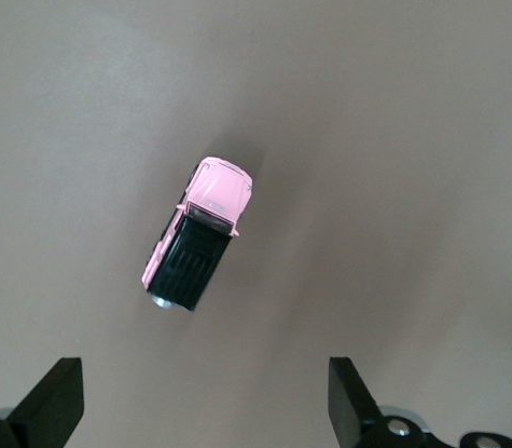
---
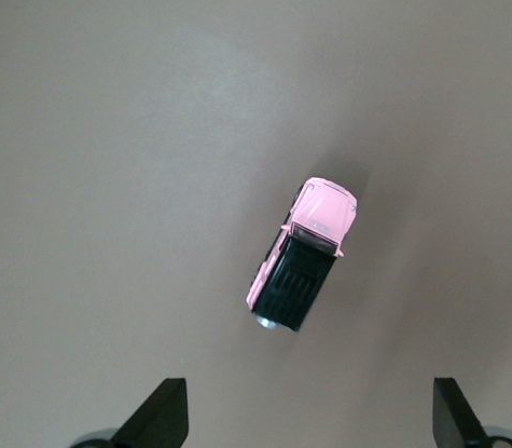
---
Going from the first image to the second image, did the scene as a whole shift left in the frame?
no
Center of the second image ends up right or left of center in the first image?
left
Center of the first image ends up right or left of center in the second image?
right
